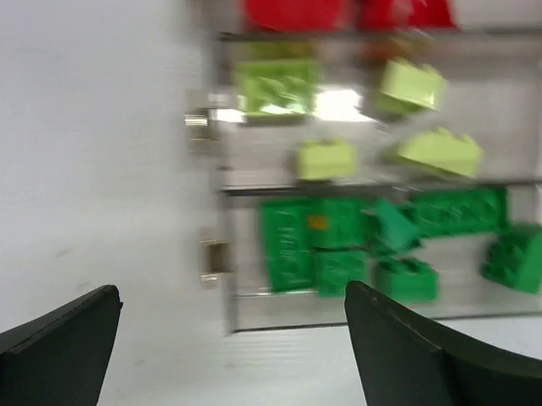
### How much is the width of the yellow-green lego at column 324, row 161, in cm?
2.2 centimetres

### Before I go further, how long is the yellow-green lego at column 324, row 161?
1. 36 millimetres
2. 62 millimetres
1

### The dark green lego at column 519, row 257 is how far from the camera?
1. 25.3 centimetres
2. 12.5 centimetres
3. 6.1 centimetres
1

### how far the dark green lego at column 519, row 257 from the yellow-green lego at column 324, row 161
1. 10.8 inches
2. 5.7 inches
2

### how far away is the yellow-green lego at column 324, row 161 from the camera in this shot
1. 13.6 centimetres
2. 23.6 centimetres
2

